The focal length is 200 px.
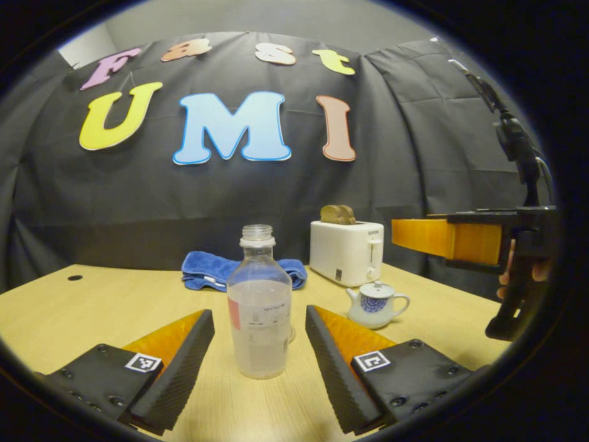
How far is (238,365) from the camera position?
17.7cm

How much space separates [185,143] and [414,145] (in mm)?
908

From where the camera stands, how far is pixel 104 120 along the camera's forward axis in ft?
1.360

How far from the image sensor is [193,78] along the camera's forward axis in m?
0.525

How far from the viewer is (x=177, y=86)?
0.509 metres

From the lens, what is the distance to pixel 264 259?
17.1 cm

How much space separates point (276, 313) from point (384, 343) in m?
0.104

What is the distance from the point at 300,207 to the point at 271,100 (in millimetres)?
460

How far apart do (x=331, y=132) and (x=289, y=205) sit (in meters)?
0.356

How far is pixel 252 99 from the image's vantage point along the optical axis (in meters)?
0.591

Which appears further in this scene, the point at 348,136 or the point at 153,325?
the point at 348,136

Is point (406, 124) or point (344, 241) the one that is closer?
point (344, 241)

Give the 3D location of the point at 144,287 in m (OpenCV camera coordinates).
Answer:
(-0.393, 0.207, 0.398)

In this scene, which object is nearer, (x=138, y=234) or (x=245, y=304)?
(x=245, y=304)

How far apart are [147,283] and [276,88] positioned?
0.894 metres

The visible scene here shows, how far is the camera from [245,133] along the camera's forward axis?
590 mm

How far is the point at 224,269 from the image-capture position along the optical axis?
21.33 inches

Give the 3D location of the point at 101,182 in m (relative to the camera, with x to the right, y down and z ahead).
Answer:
(-0.658, -0.163, 0.440)

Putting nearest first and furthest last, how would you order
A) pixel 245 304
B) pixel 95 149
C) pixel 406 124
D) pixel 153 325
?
pixel 245 304 < pixel 153 325 < pixel 95 149 < pixel 406 124

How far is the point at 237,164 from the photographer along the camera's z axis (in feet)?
1.926

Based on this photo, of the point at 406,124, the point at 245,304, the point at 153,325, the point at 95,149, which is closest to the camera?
the point at 245,304

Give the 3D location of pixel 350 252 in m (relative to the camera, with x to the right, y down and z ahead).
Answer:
(0.140, 0.085, 0.474)

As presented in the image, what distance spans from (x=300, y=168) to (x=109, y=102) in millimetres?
879
